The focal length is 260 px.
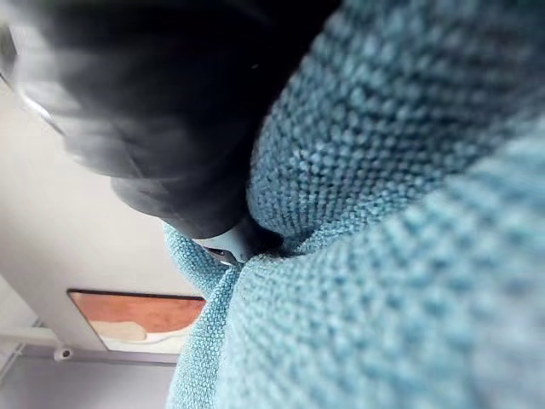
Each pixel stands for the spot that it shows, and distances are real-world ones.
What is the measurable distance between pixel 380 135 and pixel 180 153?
0.046m

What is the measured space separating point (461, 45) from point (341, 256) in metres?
0.047

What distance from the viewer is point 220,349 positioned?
91 mm

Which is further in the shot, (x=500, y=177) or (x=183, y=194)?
(x=183, y=194)

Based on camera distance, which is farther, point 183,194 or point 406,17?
point 183,194

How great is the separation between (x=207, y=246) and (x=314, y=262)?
0.121ft

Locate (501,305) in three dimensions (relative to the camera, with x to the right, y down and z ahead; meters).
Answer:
(0.037, 0.014, 0.040)

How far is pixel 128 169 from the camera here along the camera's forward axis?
6.0 cm

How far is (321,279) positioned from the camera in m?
0.063

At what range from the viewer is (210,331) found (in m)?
0.093

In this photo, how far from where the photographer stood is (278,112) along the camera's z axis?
62mm

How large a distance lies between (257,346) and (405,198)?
0.175 ft

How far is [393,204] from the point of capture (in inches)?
2.56

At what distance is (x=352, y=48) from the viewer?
4.9 cm

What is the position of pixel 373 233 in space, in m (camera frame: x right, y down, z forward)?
(0.025, 0.004, 0.061)

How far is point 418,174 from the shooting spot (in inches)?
2.40

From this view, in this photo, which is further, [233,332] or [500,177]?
[233,332]

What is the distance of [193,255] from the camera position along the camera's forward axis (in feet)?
0.326

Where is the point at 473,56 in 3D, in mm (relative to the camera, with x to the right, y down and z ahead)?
(38, -29, 46)

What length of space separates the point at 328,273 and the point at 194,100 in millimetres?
50

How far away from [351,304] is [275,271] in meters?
0.025
